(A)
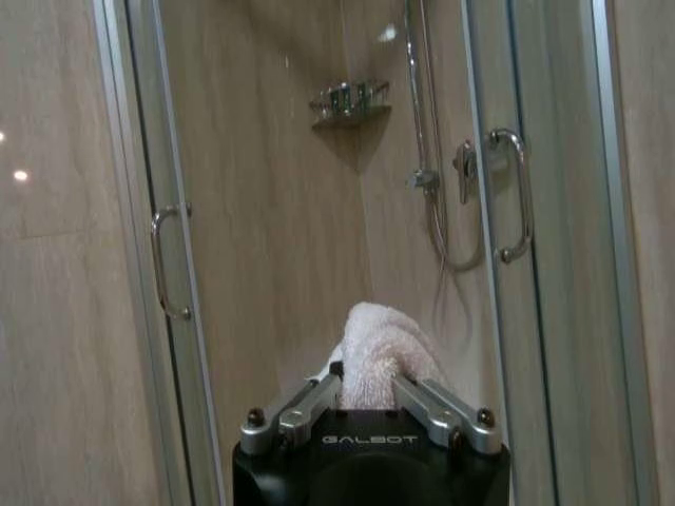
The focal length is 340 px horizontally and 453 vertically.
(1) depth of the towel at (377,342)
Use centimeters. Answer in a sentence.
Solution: In camera coordinates, the towel at (377,342) has a depth of 18 centimeters.
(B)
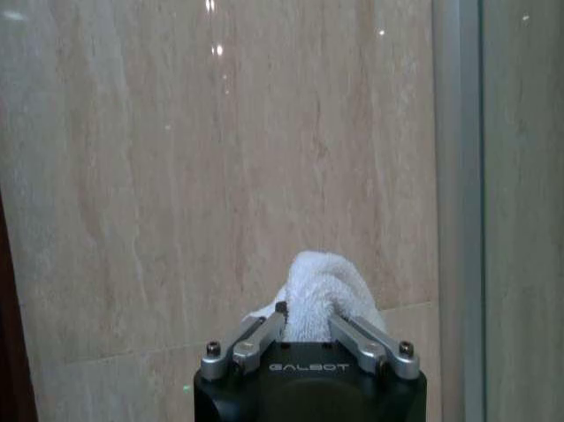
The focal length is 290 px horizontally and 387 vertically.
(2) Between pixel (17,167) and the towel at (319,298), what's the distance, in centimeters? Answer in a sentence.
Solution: The segment joining pixel (17,167) and the towel at (319,298) has a length of 35 centimeters.
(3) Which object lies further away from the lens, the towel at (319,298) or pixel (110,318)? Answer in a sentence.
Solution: Measured from the camera, the farther of the towel at (319,298) and pixel (110,318) is pixel (110,318).
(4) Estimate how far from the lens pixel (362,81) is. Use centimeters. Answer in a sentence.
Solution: Pixel (362,81) lies at roughly 34 centimeters from the camera.
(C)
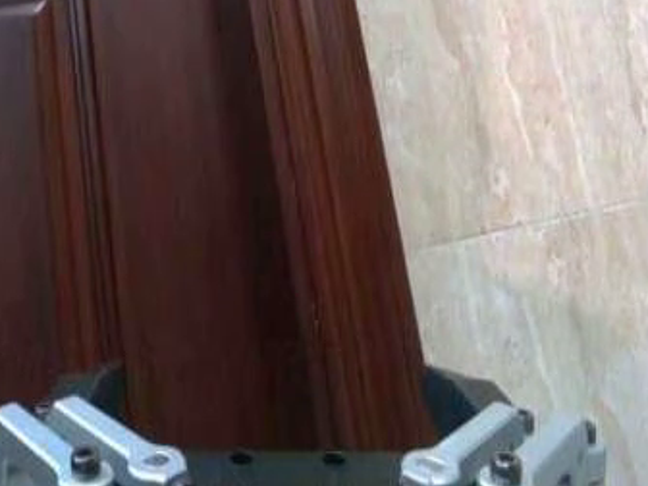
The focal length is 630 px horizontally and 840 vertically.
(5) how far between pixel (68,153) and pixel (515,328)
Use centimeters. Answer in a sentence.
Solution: The direct distance between pixel (68,153) and pixel (515,328) works out to 36 centimeters.
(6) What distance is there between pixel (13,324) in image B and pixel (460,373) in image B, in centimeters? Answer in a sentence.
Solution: The segment joining pixel (13,324) in image B and pixel (460,373) in image B has a length of 51 centimeters.
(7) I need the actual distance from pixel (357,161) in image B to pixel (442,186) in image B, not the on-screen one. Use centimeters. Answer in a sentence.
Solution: The 3D distance between pixel (357,161) in image B and pixel (442,186) in image B comes to 10 centimeters.
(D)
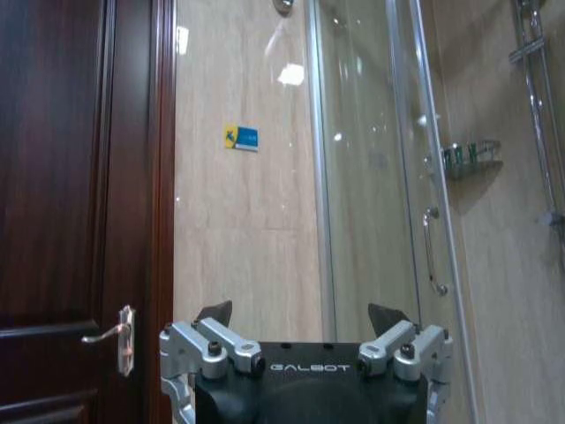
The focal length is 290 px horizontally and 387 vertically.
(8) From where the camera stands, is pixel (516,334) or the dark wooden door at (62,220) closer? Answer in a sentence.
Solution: For pixel (516,334) versus the dark wooden door at (62,220), closer to the camera is the dark wooden door at (62,220).
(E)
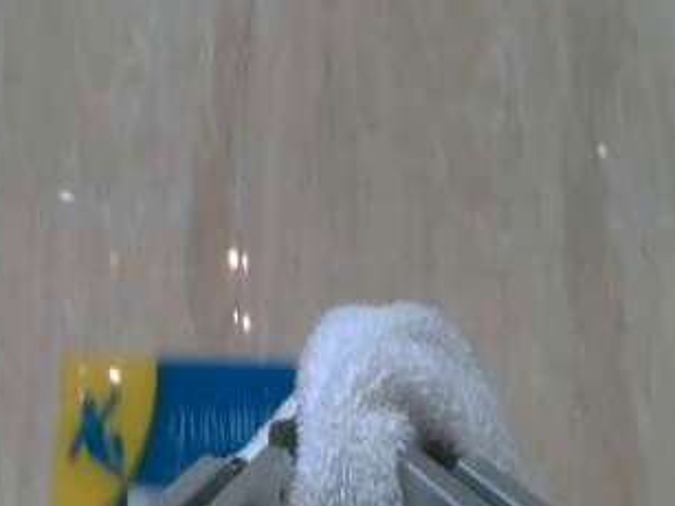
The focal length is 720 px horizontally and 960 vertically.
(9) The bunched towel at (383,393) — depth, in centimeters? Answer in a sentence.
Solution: The camera's distance to the bunched towel at (383,393) comes out to 18 centimeters.
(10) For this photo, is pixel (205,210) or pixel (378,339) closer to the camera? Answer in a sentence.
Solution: Checking pixel (205,210) against pixel (378,339), the one with less depth is pixel (378,339).
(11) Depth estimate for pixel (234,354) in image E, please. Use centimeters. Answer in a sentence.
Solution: Along the camera's viewing axis, pixel (234,354) in image E is 37 centimeters out.
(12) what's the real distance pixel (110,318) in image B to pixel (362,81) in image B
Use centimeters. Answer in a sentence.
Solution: The Euclidean distance from pixel (110,318) in image B to pixel (362,81) in image B measures 36 centimeters.
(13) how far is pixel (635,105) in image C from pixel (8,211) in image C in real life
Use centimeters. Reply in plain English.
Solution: Straight-line distance, pixel (8,211) in image C to pixel (635,105) in image C: 52 centimeters.
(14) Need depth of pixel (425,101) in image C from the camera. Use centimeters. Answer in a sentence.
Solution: The camera's distance to pixel (425,101) in image C comes out to 49 centimeters.
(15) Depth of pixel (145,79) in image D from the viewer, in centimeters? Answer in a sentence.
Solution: Judging by eye, pixel (145,79) in image D is 98 centimeters from the camera.
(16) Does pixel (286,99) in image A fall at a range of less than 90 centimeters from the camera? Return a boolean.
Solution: false
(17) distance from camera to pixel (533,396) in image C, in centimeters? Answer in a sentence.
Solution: The estimated depth of pixel (533,396) in image C from the camera is 48 centimeters.
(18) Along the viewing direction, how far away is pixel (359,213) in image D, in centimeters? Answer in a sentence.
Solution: Seen from the camera, pixel (359,213) in image D lies at a depth of 96 centimeters.
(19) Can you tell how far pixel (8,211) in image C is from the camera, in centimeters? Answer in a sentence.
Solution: Pixel (8,211) in image C is at a depth of 47 centimeters.
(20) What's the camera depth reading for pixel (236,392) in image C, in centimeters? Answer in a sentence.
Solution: Pixel (236,392) in image C sits 50 centimeters from the camera.
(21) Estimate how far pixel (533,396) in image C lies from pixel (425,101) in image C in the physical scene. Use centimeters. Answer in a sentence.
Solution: The 3D distance between pixel (425,101) in image C and pixel (533,396) in image C comes to 18 centimeters.
